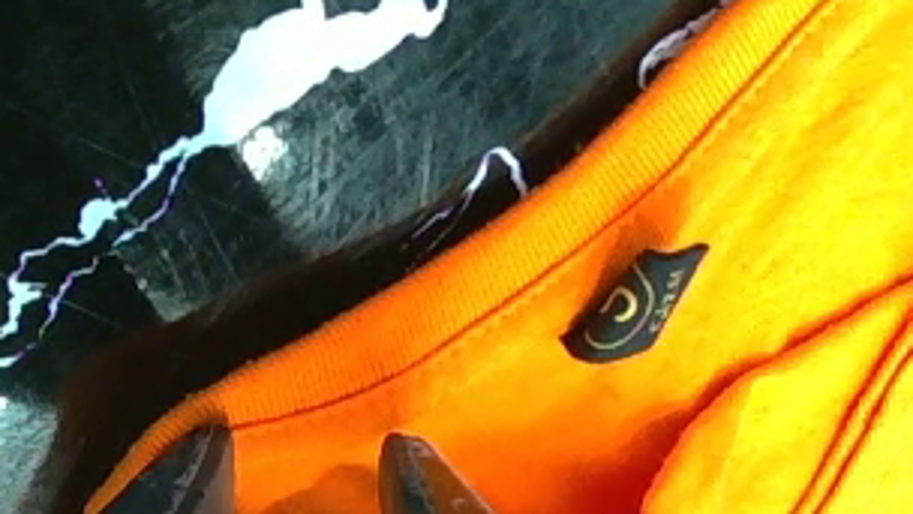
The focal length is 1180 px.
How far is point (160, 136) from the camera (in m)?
0.122
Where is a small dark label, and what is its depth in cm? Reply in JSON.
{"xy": [635, 305], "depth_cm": 15.3}
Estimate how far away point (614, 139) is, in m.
0.142
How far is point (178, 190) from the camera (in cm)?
12.7
